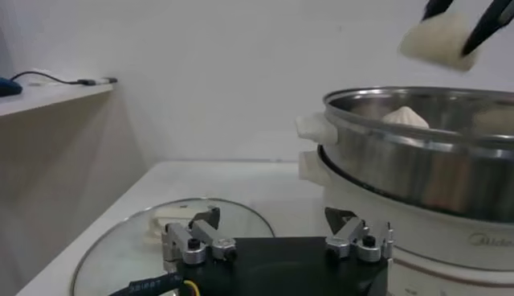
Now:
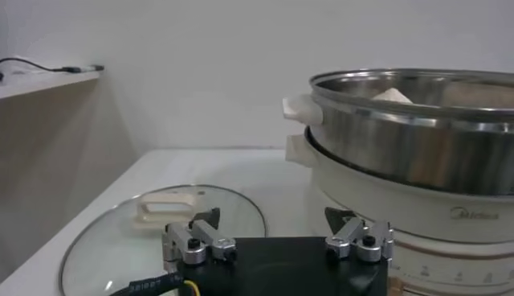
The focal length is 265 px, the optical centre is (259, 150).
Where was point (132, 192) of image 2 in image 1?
[143, 205]
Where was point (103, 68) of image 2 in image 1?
[116, 81]
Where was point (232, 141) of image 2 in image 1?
[241, 153]
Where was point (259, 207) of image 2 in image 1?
[269, 223]
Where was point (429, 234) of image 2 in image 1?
[445, 258]
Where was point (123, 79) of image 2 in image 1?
[136, 91]
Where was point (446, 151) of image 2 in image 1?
[463, 176]
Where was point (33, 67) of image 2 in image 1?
[50, 80]
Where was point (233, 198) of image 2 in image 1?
[243, 212]
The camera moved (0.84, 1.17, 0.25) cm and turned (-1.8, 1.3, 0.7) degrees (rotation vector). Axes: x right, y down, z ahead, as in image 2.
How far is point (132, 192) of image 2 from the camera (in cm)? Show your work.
Same point in image 1: (143, 205)
Lens distortion: small
Corrected for the turn = (143, 205) rotated by (1.8, -1.3, -0.7) degrees = (137, 198)
Disparity in y = 198 − 192 = 6 px, too small to triangulate
Estimated depth ≈ 52.2 cm
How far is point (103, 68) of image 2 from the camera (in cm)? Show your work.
Same point in image 1: (116, 81)
Lens distortion: small
Corrected for the turn = (116, 81) rotated by (1.8, -1.3, -0.7) degrees = (106, 73)
Disparity in y = 73 − 68 = 5 px, too small to triangulate
Estimated depth ≈ 65.2 cm
